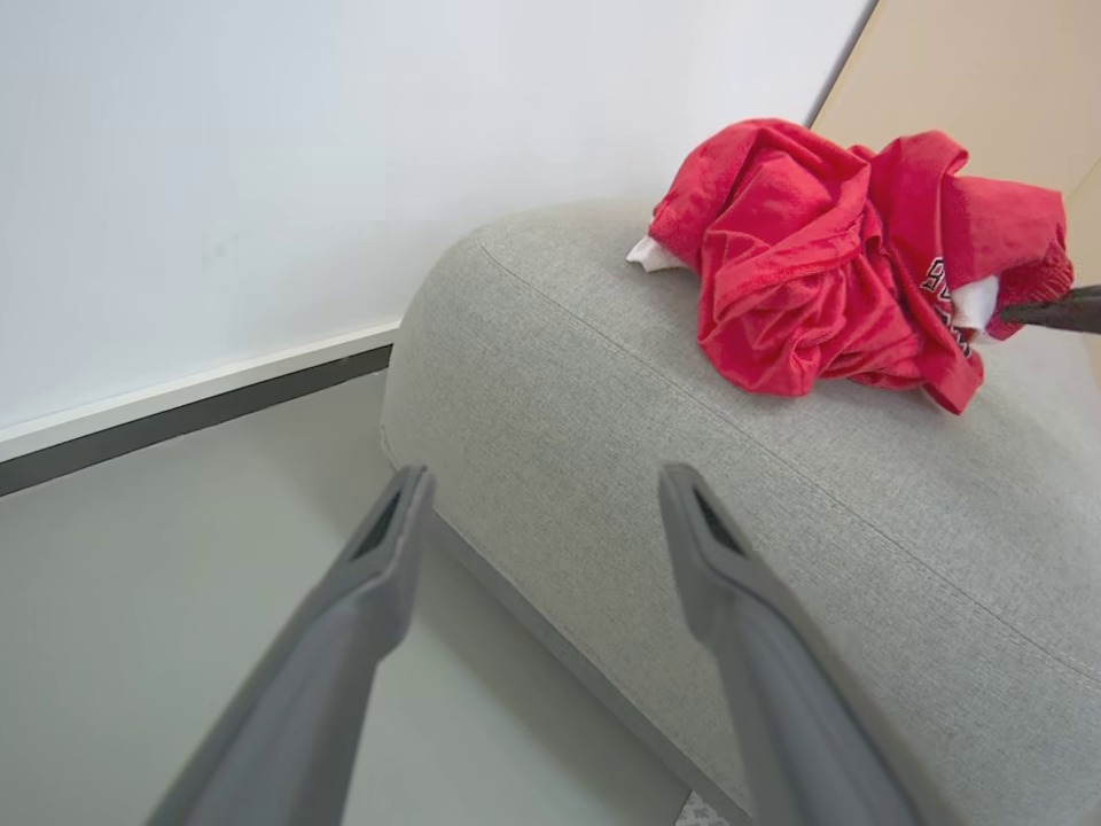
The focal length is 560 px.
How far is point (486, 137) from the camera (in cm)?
65.9
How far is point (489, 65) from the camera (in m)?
0.60
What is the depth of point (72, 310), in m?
0.44
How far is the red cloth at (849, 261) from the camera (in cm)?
31.4
